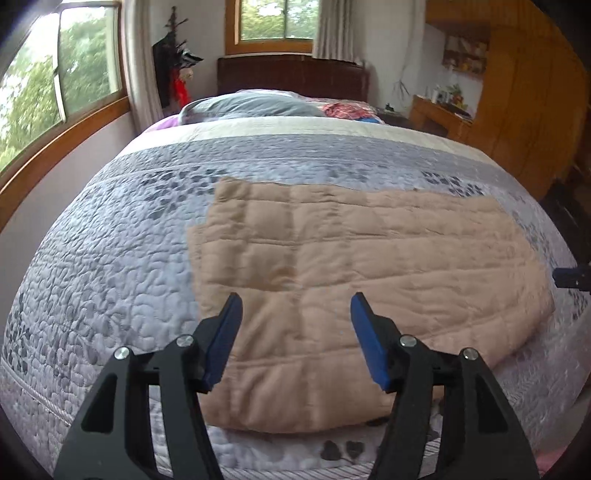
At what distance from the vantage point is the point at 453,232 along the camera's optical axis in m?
0.237

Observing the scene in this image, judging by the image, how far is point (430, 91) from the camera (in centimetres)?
218.0

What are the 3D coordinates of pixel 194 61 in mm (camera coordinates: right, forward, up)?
(-993, 1492, 1777)

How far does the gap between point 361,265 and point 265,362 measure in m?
0.117

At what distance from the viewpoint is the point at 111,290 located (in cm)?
20.8

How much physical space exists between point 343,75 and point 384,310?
2.822 metres

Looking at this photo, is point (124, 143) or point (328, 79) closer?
point (124, 143)

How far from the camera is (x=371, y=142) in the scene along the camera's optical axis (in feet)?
1.718

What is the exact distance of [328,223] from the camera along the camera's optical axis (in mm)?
236

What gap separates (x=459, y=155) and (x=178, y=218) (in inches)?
31.87

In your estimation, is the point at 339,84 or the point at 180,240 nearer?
the point at 180,240

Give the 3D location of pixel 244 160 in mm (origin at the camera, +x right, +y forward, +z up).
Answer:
(-106, 426, 169)

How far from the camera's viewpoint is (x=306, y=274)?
0.641 ft

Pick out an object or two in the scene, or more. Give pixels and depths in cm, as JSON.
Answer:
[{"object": "tan quilted garment", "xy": [332, 258], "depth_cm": 20.5}, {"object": "grey pillow", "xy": [251, 105], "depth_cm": 86.4}, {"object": "dark headboard", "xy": [291, 77], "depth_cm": 207.9}]

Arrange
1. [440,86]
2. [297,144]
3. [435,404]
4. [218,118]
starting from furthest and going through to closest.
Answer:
[440,86]
[218,118]
[297,144]
[435,404]

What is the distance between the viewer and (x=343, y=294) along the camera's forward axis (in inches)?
7.18

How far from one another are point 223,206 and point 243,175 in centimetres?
17.2

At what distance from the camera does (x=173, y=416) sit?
0.131 feet
